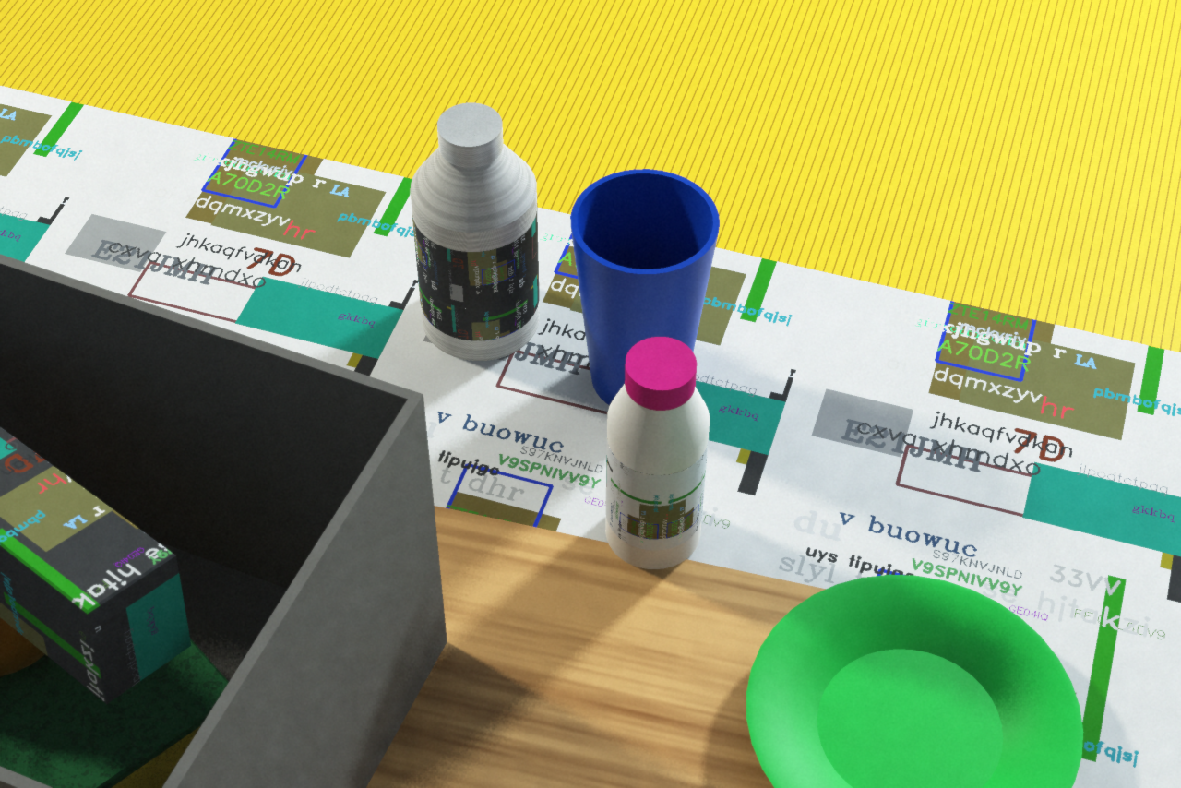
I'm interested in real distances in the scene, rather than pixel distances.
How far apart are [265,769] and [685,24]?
1.51 meters

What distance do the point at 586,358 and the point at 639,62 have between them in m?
1.12

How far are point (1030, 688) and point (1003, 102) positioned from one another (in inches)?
50.06

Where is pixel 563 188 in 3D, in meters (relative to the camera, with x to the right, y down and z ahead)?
(-0.027, -0.204, 1.917)

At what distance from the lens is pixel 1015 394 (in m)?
0.95

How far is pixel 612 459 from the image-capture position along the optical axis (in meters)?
0.84

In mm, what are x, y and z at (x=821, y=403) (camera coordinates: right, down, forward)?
(114, 5, 950)

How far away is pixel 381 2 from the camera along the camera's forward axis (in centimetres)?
210.5

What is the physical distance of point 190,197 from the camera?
41.02 inches

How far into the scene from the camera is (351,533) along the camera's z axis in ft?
2.30

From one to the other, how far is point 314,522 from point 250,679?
0.570 ft

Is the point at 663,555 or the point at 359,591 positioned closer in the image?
the point at 359,591

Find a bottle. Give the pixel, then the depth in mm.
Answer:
(476, 239), 901 mm

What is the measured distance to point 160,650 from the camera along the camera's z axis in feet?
2.32

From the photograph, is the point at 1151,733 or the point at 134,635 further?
the point at 1151,733

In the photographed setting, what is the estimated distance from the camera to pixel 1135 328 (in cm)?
179.9

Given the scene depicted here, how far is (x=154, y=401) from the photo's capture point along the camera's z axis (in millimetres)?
801

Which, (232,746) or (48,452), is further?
(48,452)
